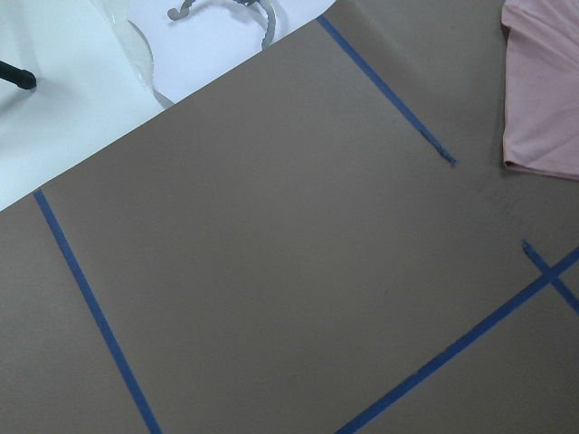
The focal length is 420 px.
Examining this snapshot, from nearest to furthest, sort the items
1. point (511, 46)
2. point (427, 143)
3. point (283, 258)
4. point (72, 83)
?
point (283, 258) → point (427, 143) → point (511, 46) → point (72, 83)

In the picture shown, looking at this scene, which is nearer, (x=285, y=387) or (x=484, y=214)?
(x=285, y=387)

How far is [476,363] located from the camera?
15.77 inches

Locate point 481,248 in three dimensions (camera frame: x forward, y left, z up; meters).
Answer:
(0.434, -0.198, -0.030)

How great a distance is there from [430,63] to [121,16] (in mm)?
503

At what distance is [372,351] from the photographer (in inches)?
16.15

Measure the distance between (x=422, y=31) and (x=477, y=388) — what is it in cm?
41.1

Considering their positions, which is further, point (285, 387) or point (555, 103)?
point (555, 103)

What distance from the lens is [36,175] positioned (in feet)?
2.04

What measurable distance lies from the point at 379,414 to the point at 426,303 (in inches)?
4.54

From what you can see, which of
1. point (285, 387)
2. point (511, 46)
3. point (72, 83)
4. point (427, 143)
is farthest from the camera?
point (72, 83)

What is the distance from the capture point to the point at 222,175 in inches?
18.81

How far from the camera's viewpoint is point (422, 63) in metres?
0.51

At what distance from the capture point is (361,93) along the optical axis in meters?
0.50

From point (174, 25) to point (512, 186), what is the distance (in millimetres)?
549

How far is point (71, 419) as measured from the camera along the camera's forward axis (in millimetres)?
408

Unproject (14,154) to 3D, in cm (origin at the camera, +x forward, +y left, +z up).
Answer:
(63.4, 41.6, 9.9)

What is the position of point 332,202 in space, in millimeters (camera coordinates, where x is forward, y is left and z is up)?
(459, -46, 18)

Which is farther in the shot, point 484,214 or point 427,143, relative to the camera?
point 427,143

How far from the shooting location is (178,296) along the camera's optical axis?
0.44 meters

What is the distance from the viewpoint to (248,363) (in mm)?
414

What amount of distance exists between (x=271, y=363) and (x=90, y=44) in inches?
22.98

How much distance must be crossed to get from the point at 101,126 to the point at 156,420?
433mm
